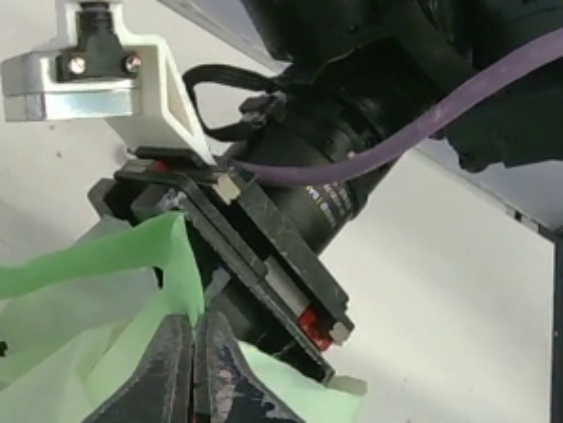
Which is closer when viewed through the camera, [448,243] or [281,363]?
[281,363]

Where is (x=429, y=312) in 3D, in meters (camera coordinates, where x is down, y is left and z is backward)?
(0.081, -0.118, -0.610)

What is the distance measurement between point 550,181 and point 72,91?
64.5 centimetres

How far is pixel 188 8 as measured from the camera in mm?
700

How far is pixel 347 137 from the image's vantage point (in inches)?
11.33

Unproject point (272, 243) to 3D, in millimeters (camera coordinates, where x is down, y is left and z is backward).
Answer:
(11, 4, -261)

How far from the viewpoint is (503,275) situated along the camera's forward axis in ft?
2.232

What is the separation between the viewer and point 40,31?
55.5 centimetres

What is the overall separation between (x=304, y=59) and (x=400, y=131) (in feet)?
0.150

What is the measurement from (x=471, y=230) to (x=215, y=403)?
0.620 m

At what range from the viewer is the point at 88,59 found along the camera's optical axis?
0.231 metres

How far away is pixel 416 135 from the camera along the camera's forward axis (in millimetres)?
269

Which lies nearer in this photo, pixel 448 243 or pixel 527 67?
pixel 527 67

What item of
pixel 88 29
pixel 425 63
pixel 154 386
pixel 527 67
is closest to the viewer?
pixel 154 386

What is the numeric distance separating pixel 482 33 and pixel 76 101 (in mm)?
152

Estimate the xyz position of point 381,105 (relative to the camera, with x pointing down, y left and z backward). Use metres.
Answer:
(-0.041, -0.038, -0.291)

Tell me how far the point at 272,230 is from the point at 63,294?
75 mm

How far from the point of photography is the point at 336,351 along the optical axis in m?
0.541

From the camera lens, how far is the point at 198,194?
9.70 inches

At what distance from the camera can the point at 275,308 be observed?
26.5 cm

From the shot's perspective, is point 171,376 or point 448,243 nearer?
point 171,376

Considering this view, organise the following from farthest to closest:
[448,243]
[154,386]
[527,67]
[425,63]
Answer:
[448,243] → [425,63] → [527,67] → [154,386]

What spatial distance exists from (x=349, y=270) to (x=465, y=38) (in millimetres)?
320
